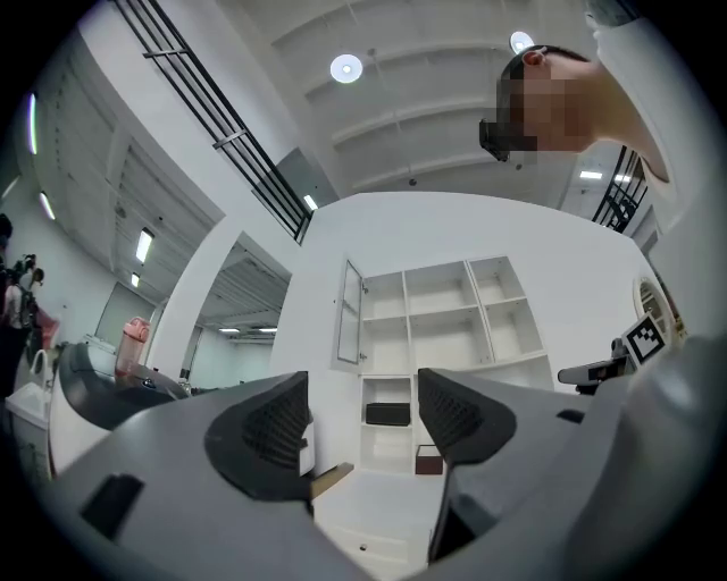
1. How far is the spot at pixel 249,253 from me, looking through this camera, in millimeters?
1723 mm.
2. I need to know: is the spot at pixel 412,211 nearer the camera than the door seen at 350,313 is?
No.
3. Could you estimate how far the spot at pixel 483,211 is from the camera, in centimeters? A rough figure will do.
144 cm.
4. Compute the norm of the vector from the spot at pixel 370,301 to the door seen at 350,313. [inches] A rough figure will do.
15 in.
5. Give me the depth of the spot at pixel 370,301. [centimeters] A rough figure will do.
126 cm.
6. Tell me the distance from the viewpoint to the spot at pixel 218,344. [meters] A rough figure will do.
4.72 m.
